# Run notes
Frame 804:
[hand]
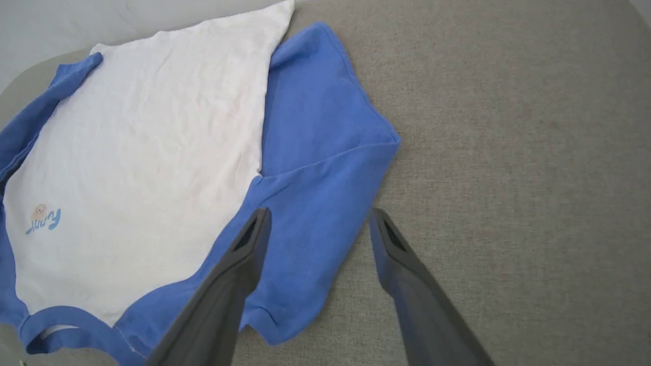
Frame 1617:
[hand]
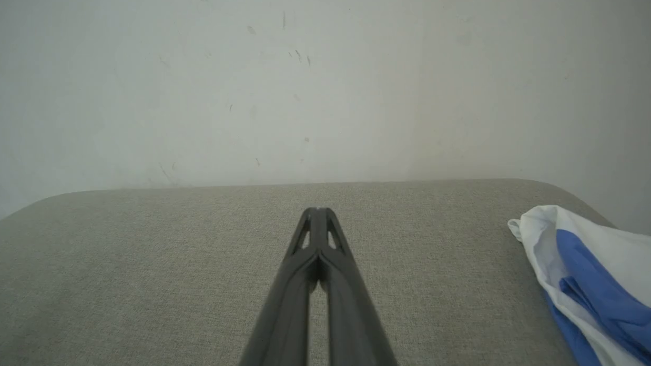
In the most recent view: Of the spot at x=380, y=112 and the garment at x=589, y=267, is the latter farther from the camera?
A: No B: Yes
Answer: A
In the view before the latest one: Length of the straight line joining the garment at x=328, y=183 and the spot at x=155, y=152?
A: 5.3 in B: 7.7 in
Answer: B
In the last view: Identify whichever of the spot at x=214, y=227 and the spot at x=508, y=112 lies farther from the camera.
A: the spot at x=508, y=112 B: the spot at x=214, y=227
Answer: A
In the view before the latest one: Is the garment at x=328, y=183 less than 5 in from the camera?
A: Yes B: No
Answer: B
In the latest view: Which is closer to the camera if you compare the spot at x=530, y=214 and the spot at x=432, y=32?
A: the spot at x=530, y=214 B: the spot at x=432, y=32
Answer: A
